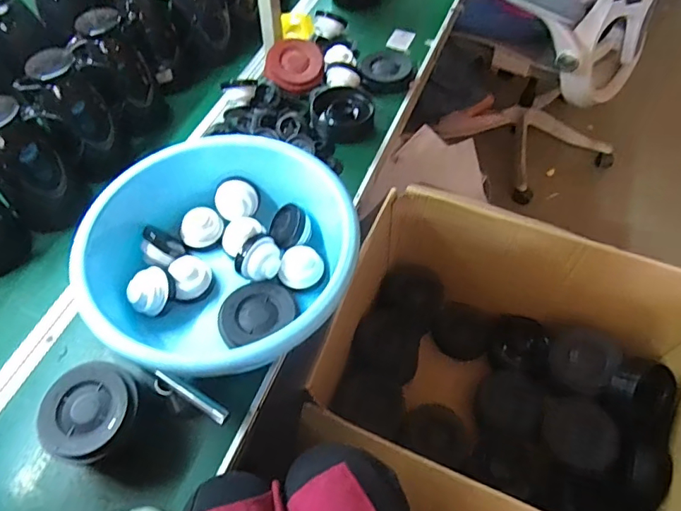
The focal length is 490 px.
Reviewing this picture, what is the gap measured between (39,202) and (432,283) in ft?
2.390

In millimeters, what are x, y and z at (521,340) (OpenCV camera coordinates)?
(396, 187, 1105)

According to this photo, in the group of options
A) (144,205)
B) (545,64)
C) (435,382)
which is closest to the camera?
(144,205)

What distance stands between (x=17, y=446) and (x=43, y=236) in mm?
335

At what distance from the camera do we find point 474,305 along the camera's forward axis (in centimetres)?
111.1

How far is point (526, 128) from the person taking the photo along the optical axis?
1707mm

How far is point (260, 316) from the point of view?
0.725m

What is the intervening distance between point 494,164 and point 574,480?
1148 mm

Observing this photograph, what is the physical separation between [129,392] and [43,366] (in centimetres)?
20.1

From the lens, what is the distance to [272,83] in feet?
3.059

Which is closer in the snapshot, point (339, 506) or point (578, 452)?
point (339, 506)

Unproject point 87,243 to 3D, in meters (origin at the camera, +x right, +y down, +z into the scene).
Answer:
(-0.361, -0.017, 0.672)

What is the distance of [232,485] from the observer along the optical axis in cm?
57.8

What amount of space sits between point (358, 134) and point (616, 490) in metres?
0.781

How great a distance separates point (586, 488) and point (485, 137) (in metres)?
1.223

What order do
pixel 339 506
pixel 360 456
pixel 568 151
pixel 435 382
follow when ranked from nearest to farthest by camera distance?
pixel 339 506 → pixel 360 456 → pixel 435 382 → pixel 568 151

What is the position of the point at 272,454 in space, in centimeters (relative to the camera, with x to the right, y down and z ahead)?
(-11.6, 33.7, 82.1)

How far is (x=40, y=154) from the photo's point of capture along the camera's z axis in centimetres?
74.9

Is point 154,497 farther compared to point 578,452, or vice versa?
point 578,452

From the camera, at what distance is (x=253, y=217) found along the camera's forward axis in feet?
2.671

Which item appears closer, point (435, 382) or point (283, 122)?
point (283, 122)

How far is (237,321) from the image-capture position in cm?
71.9

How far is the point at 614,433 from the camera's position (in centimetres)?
89.9
